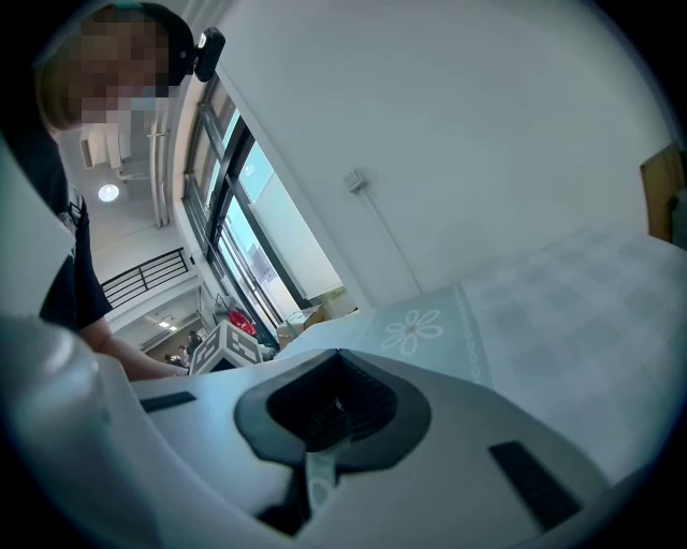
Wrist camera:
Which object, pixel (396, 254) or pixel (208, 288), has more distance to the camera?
pixel (208, 288)
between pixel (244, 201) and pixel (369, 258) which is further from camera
pixel (244, 201)
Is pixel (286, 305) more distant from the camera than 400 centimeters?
no
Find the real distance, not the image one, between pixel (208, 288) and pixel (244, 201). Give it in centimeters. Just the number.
258.2
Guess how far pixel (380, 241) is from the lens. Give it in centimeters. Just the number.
72.3
